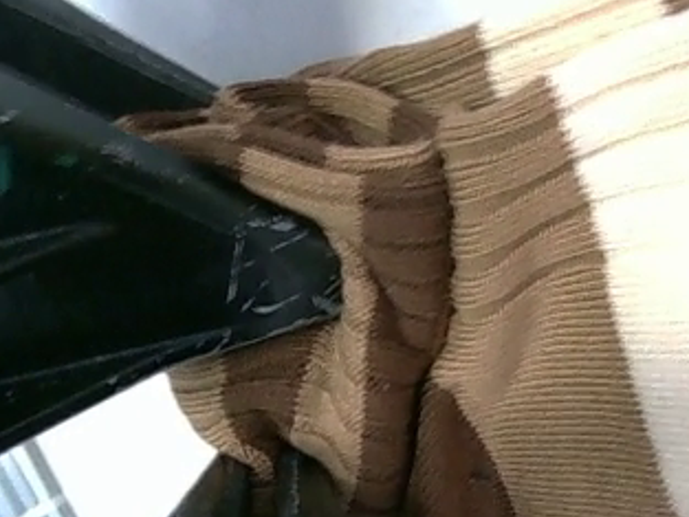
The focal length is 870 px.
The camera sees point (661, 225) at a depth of 9.0 cm.
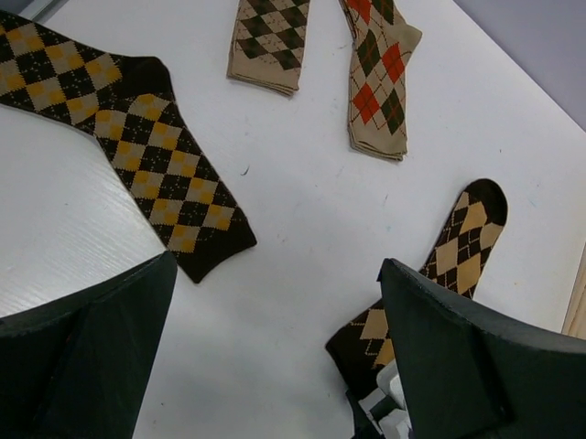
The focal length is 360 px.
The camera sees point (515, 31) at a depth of 48.8 cm.
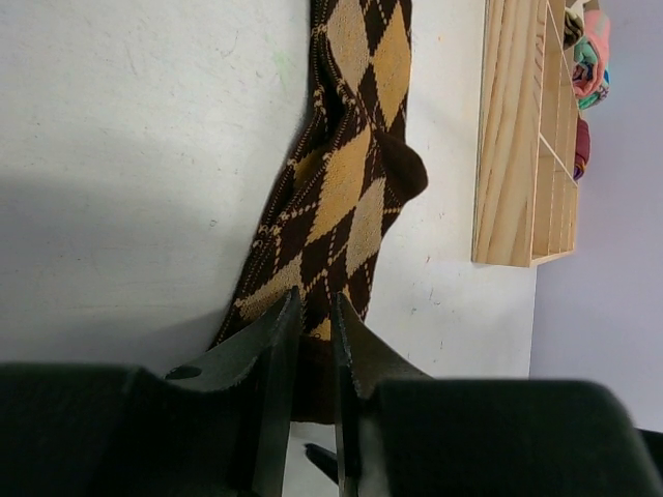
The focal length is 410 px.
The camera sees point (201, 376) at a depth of 7.2 cm.
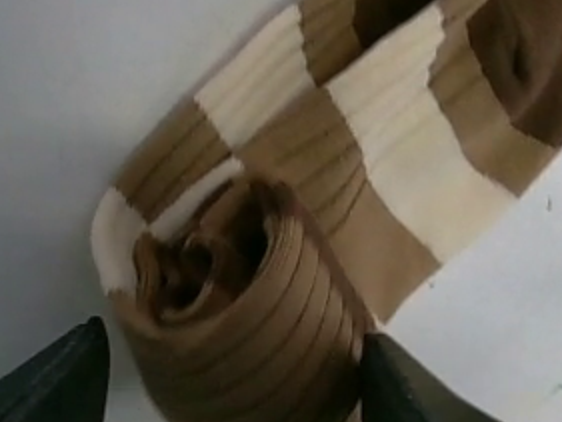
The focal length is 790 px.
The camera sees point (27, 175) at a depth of 14.0 cm.
